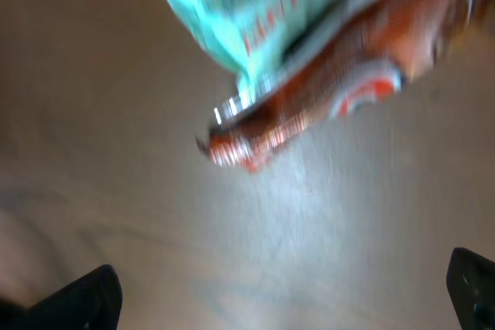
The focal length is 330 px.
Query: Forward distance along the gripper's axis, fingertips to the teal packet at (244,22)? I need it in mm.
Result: The teal packet at (244,22): 74 mm.
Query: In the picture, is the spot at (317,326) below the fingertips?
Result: Yes.
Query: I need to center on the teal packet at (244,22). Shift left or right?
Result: Going by the photo, left.
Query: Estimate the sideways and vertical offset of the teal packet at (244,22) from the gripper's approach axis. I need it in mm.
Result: Move the gripper 13 mm to the left and 70 mm up.
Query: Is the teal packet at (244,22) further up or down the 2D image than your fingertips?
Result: In the 2D image, the teal packet at (244,22) appears further up.
